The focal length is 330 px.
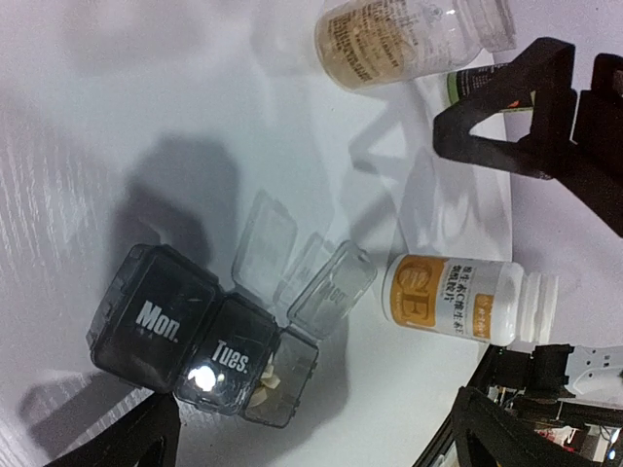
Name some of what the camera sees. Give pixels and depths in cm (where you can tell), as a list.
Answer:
- containers [195,341]: 9.3 cm
- clear bottle [409,40]

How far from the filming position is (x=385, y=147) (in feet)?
0.67

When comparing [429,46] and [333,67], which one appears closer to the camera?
[429,46]

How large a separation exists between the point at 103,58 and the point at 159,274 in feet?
0.24

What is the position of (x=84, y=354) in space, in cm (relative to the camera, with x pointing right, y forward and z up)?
(-7.0, 8.6, -3.8)

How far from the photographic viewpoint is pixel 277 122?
0.14 meters

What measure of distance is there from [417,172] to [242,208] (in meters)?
0.15

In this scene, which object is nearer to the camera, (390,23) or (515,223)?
(390,23)

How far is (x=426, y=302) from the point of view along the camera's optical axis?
0.18m

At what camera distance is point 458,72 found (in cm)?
27.7

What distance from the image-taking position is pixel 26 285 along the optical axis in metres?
0.07

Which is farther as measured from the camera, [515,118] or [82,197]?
[515,118]

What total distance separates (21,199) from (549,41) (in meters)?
0.20

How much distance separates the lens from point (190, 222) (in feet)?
0.37

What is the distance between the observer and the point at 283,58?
0.462 ft

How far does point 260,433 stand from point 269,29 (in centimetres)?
18.9

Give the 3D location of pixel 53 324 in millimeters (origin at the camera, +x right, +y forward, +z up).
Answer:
(-76, 79, -27)

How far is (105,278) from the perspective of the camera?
92 millimetres
